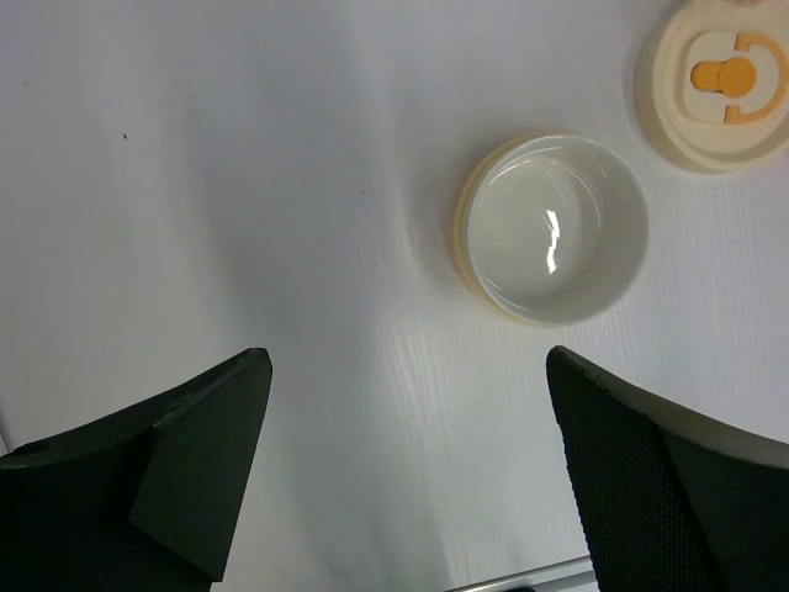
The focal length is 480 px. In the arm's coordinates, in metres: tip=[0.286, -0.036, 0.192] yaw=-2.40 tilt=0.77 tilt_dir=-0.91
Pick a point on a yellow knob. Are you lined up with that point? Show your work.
Yellow knob: at (732, 77)
Spot straight below the gripper: (388, 299)
Gap right in the picture ~ 0.220 m
Gap up in the picture ~ 0.141 m
Picture right, in the arm's axes = (cos(yaw), sin(yaw)) = (cos(-2.40), sin(-2.40)) = (-0.737, -0.675)
Picture up, in the arm's axes = (-sin(yaw), cos(yaw)) = (0.675, -0.737)
Move = gap right * picture right + gap up * picture up = 0.220 * (-0.737, -0.675) + 0.141 * (0.675, -0.737) = (-0.067, -0.252) m
Target = tip + move = (0.286, -0.036) + (-0.067, -0.252) = (0.219, -0.288) m
Distance to move = sqrt((-0.067)**2 + (-0.252)**2) = 0.261 m
Lined up (within 0.02 m)? 0.261 >= 0.02, so no
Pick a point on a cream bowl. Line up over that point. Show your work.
Cream bowl: at (551, 225)
Spot straight below the gripper: (388, 299)
Gap right in the picture ~ 0.107 m
Gap up in the picture ~ 0.049 m
Picture right, in the arm's axes = (cos(yaw), sin(yaw)) = (cos(-2.40), sin(-2.40)) = (-0.737, -0.675)
Picture up, in the arm's axes = (-sin(yaw), cos(yaw)) = (0.675, -0.737)
Move = gap right * picture right + gap up * picture up = 0.107 * (-0.737, -0.675) + 0.049 * (0.675, -0.737) = (-0.046, -0.108) m
Target = tip + move = (0.286, -0.036) + (-0.046, -0.108) = (0.240, -0.144) m
Distance to move = sqrt((-0.046)**2 + (-0.108)**2) = 0.117 m
Already lined up (within 0.02 m)? 0.117 >= 0.02, so no
